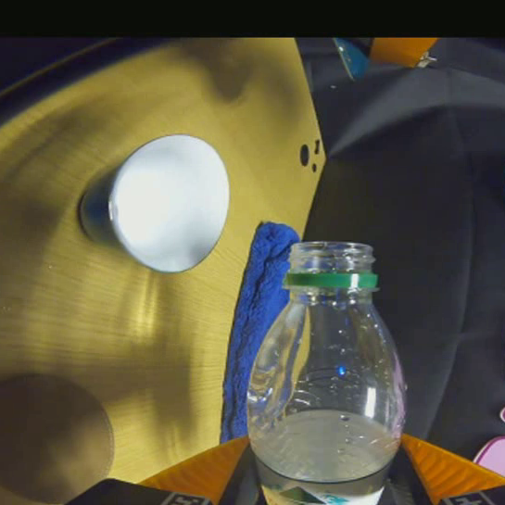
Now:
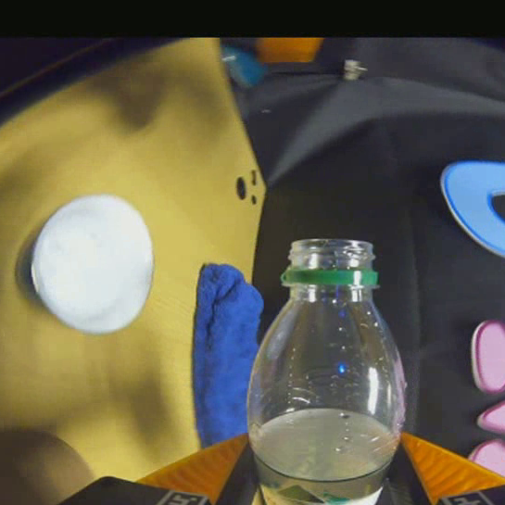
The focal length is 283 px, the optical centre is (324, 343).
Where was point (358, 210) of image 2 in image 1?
[418, 190]
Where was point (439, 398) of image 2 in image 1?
[469, 387]
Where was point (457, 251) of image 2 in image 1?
out of view
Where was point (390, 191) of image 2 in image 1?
[453, 172]
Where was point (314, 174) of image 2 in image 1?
[377, 146]
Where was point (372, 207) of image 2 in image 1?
[433, 185]
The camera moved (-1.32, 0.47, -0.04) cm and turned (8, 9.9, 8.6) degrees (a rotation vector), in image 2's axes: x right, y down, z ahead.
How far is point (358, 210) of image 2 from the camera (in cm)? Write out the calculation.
Same point in image 1: (418, 190)
Lens distortion: too large to triangulate
Depth ~ 52.2 cm
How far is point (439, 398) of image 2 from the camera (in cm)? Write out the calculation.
Same point in image 1: (469, 387)
Lens distortion: too large to triangulate
Depth ~ 43.0 cm
